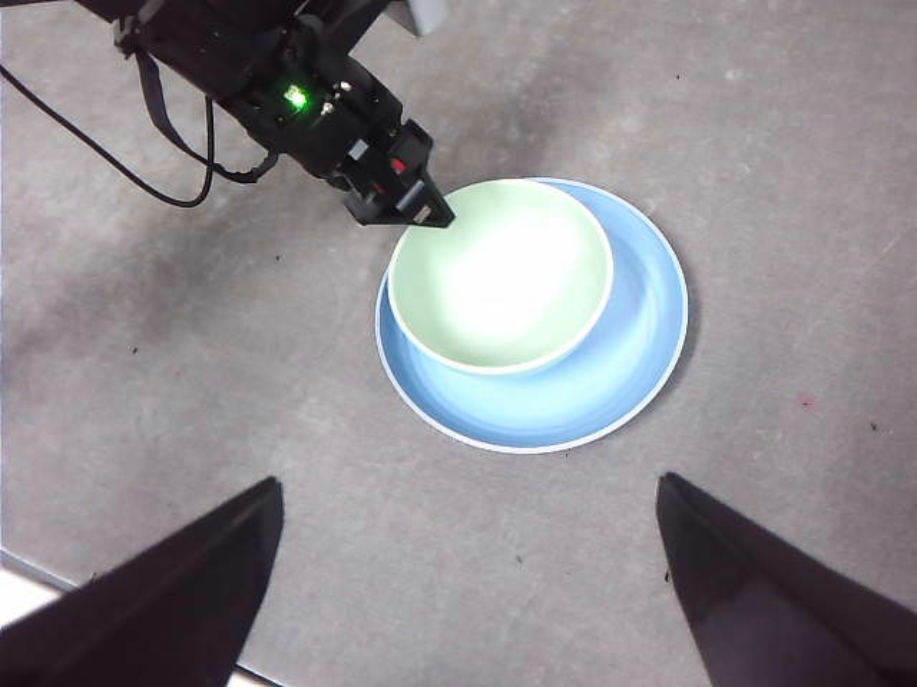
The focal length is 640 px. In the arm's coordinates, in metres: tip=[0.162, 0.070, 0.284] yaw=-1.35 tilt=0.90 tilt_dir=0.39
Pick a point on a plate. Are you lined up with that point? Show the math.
Plate: pixel (636, 358)
Going straight down, the gripper lands at: (566, 631)
Gap right in the image ≈ 0.056 m
Gap up in the image ≈ 0.157 m
Image right, in the arm's axes = (cos(yaw), sin(yaw)) = (cos(-1.35), sin(-1.35)) = (0.219, -0.976)
Image up, in the arm's axes = (-sin(yaw), cos(yaw)) = (0.976, 0.219)
Move = gap right × image right + gap up × image up = 0.056 × (0.219, -0.976) + 0.157 × (0.976, 0.219) = (0.165, -0.020) m
Target = tip + move = (0.162, 0.070) + (0.165, -0.020) = (0.327, 0.050) m
Length of the move = √(0.165² + (-0.020)²) = 0.166 m
Lined up (within 0.02 m)? 0.166 ≥ 0.02, so no
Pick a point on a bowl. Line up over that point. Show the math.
Bowl: pixel (502, 272)
Going straight down, the gripper lands at: (566, 631)
Gap right in the image ≈ -0.027 m
Gap up in the image ≈ 0.221 m
Image right, in the arm's axes = (cos(yaw), sin(yaw)) = (cos(-1.35), sin(-1.35)) = (0.219, -0.976)
Image up, in the arm's axes = (-sin(yaw), cos(yaw)) = (0.976, 0.219)
Move = gap right × image right + gap up × image up = -0.027 × (0.219, -0.976) + 0.221 × (0.976, 0.219) = (0.210, 0.075) m
Target = tip + move = (0.162, 0.070) + (0.210, 0.075) = (0.372, 0.145) m
Length of the move = √(0.210² + 0.075²) = 0.223 m
Lined up already (within 0.02 m)? 0.223 ≥ 0.02, so no
